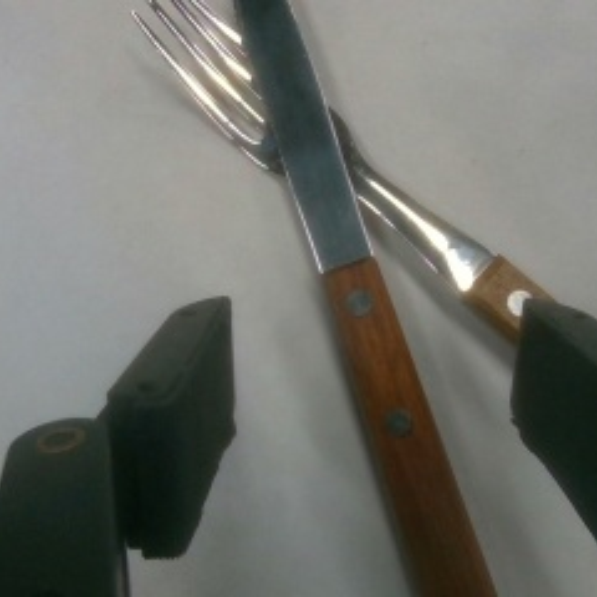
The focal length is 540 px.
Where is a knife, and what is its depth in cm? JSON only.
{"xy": [436, 536], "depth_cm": 11.0}
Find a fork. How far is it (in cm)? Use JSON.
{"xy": [491, 284], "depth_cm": 11.8}
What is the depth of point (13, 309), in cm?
13.6
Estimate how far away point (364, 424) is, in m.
0.126
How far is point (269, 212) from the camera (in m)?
0.138
